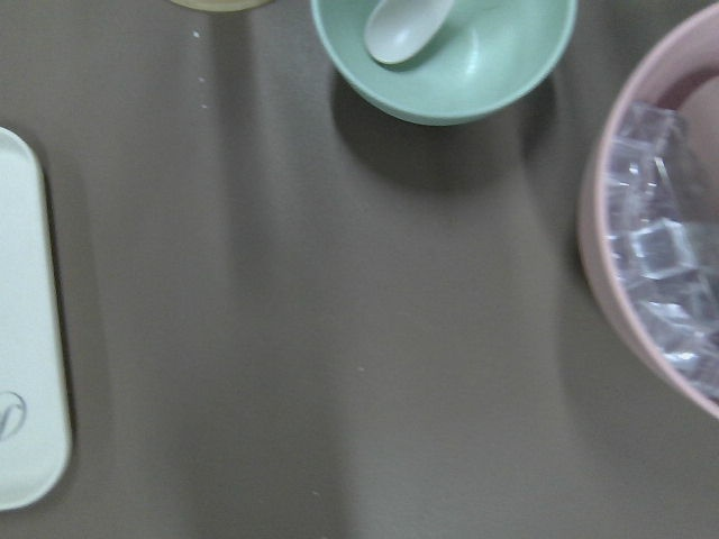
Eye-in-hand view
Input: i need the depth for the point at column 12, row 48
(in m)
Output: 0.328
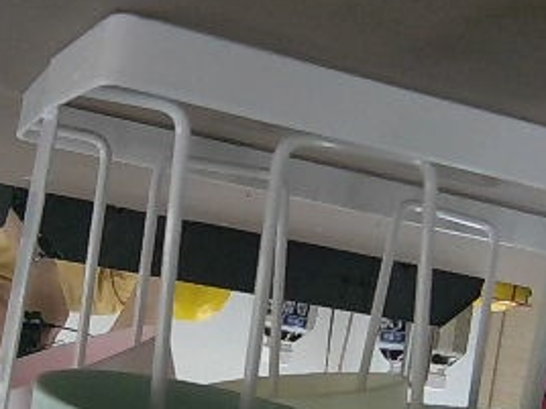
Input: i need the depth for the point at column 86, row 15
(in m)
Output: 0.195
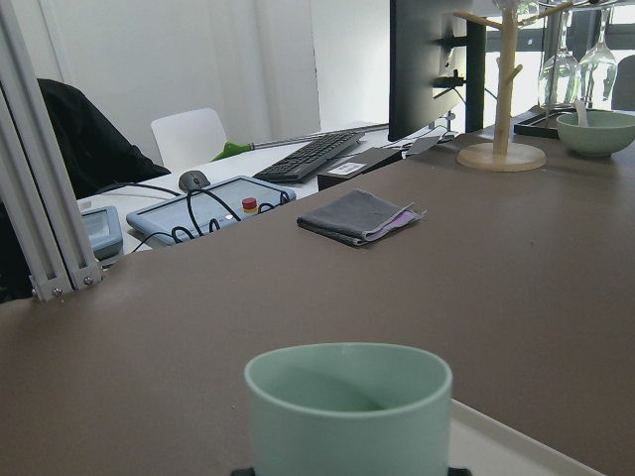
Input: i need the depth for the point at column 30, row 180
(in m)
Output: 0.457
